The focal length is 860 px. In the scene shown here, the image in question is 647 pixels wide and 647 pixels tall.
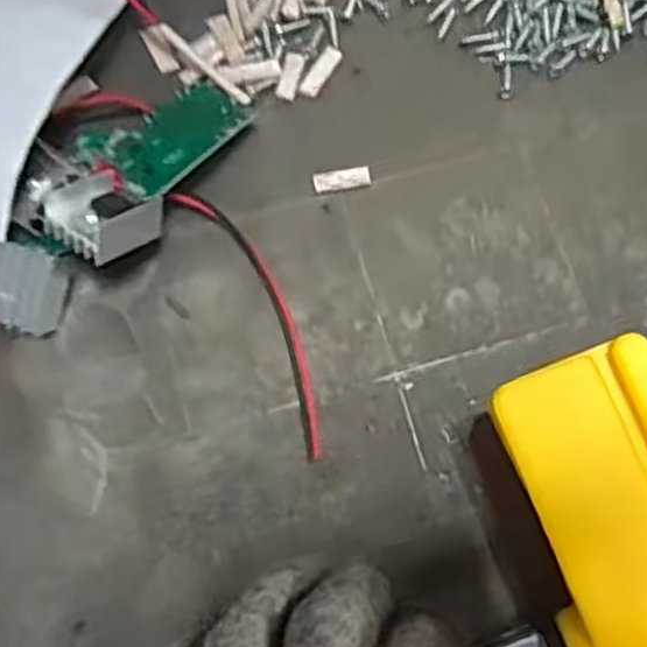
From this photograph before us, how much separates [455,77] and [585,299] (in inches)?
3.67

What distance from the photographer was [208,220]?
0.965 ft

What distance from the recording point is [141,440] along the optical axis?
0.929 ft

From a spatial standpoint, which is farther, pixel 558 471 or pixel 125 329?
pixel 125 329

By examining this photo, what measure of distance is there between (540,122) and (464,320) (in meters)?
0.079

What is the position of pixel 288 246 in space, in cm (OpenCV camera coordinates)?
(-1.2, -2.7, 29.2)

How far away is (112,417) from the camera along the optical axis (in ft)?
0.933

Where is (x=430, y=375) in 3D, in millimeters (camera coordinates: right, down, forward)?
(35, 17, 282)

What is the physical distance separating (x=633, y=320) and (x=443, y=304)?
0.211ft

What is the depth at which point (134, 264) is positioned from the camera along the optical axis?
295 millimetres

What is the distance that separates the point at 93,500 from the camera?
0.280 meters

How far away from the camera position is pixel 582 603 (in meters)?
0.217

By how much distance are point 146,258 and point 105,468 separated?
0.068m

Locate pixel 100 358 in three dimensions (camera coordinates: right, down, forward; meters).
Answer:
(-0.072, 0.010, 0.289)

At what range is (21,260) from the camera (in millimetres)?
275

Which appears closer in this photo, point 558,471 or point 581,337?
point 558,471

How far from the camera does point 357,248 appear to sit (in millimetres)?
293

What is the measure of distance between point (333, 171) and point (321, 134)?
0.054ft

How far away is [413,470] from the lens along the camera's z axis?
0.276 m

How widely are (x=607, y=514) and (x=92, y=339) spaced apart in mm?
168
